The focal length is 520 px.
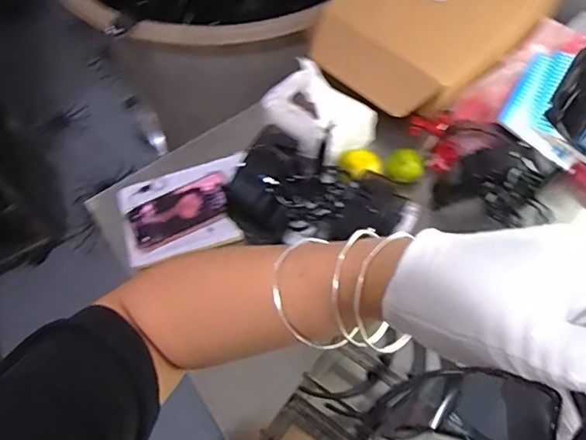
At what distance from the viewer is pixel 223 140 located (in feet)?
2.951

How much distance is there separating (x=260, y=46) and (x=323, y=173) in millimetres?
525

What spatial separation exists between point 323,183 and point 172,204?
10.97 inches

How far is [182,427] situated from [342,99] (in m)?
0.557

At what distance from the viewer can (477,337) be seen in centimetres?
22.5

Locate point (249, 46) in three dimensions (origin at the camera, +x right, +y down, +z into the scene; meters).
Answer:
(-0.088, -0.350, 1.058)

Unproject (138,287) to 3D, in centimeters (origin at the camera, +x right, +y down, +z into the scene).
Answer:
(-11.0, 4.8, 37.3)

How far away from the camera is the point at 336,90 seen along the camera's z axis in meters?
0.806

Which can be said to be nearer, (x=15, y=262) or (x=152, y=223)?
(x=152, y=223)

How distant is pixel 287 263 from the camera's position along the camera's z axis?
0.315 m

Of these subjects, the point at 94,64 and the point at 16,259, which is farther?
the point at 94,64

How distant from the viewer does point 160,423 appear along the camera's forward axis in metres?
0.785

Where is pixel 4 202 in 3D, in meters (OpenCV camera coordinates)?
(-0.854, -0.052, 1.551)

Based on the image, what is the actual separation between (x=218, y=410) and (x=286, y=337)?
1.680 feet

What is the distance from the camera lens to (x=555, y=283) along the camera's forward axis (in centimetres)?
21.9

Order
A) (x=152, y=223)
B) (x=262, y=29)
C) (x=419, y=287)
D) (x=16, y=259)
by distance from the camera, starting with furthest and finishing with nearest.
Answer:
(x=16, y=259) > (x=262, y=29) > (x=152, y=223) > (x=419, y=287)

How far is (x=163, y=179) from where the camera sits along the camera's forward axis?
2.782ft

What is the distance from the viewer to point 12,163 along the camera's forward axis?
157.3 cm

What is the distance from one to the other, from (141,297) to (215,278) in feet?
0.187

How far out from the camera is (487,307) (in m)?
0.225

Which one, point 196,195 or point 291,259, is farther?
point 196,195

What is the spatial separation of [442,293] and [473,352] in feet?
0.095

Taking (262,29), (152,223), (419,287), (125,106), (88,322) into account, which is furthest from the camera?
(125,106)
